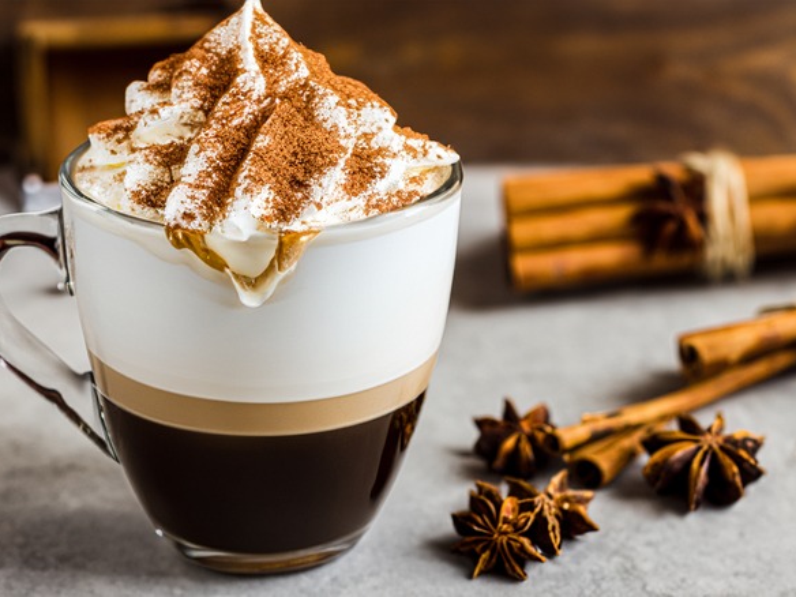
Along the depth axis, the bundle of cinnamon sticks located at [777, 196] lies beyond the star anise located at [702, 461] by 13.8 centimetres.
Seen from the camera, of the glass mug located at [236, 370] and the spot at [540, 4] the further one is the spot at [540, 4].
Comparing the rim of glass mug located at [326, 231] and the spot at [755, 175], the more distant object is the spot at [755, 175].
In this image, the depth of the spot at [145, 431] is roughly 40.8 centimetres.
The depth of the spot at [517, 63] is 68.9 centimetres.
